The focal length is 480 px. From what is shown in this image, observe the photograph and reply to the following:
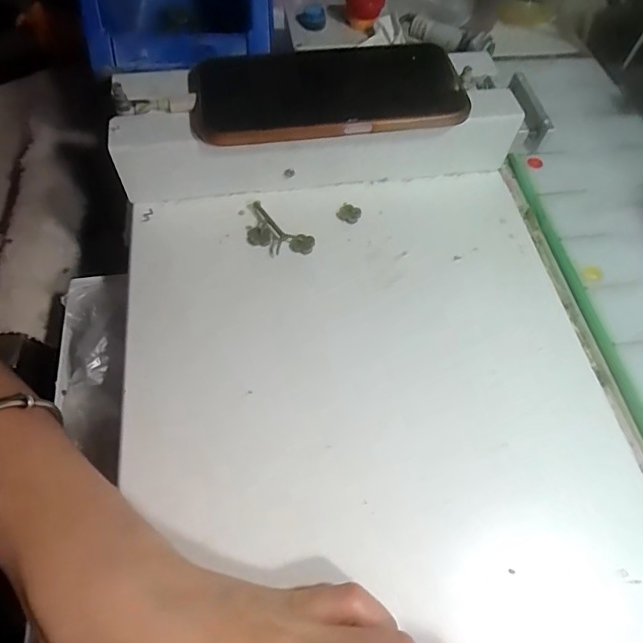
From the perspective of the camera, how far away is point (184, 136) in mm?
280

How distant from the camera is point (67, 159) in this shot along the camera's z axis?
1.413ft

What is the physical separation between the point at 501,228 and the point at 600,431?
0.452 ft

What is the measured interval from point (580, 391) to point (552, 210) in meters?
0.122

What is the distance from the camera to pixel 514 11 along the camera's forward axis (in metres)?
0.449

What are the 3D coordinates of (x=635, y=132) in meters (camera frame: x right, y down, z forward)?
(0.234, -0.141, 0.360)

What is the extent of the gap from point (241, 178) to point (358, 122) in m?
0.082

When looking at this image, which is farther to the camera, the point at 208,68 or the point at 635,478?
the point at 208,68

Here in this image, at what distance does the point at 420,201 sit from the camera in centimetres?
32.4

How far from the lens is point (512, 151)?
1.100ft

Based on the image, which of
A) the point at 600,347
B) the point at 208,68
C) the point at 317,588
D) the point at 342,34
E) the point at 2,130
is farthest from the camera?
the point at 2,130

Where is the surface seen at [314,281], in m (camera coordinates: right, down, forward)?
(-0.004, -0.025, 0.293)

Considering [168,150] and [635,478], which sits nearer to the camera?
[635,478]

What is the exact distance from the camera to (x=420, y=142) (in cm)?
31.1

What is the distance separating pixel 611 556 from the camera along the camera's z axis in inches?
8.81

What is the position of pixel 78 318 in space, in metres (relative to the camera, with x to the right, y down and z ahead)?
(-0.157, -0.002, 0.311)

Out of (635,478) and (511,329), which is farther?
(511,329)

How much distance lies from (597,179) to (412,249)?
14.2 cm

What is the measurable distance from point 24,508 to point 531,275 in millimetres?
287

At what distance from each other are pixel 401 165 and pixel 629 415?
0.661 feet

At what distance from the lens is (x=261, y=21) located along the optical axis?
0.330 meters

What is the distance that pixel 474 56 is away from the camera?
1.098ft

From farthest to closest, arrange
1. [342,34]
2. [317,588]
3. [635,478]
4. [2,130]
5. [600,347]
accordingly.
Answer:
1. [2,130]
2. [342,34]
3. [600,347]
4. [635,478]
5. [317,588]
